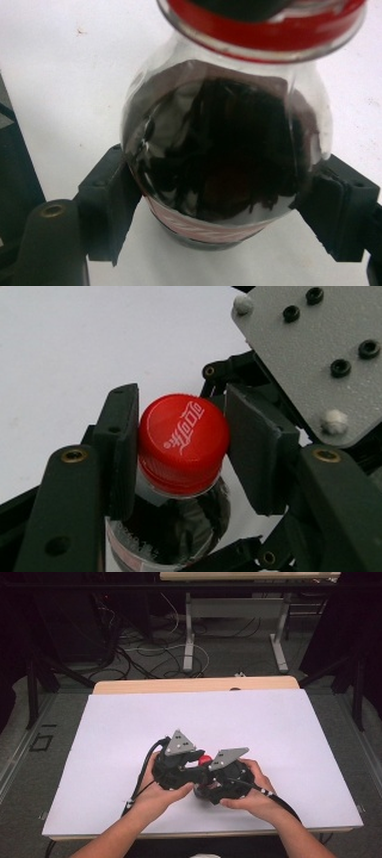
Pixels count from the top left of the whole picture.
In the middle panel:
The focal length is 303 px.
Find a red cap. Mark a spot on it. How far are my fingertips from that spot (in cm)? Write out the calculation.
Where the fingertips would meet: pixel (188, 412), depth ≈ 11.2 cm
Red cap: pixel (182, 442), depth ≈ 10.2 cm
Ahead = object depth - fingertip depth = 10.2 - 11.2 = -1.0 cm
Right of the fingertips ≈ -0.3 cm
Down from the fingertips ≈ 1.0 cm
Total distance = √(ahead² + right² + down²) = √((-1.0)² + (-0.3)² + 1.0²) = 1.4 cm
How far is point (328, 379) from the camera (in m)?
0.079
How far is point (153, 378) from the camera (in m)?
0.356
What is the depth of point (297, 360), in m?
0.084
